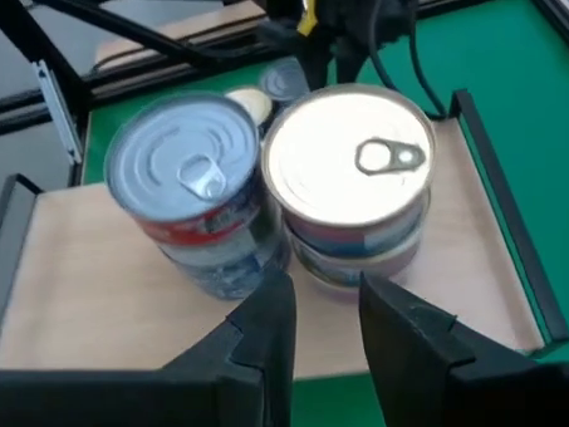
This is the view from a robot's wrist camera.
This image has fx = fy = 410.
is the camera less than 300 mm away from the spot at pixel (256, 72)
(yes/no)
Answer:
No
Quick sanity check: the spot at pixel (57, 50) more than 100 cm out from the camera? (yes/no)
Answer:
No
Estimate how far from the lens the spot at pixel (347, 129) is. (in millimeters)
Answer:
Roughly 210 mm from the viewpoint.
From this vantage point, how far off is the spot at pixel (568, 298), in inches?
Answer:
Somewhere near 15.8 in.
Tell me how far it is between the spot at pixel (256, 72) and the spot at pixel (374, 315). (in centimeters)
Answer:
Estimated: 61.5 cm.
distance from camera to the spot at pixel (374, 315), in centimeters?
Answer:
It's 8.8 cm away.
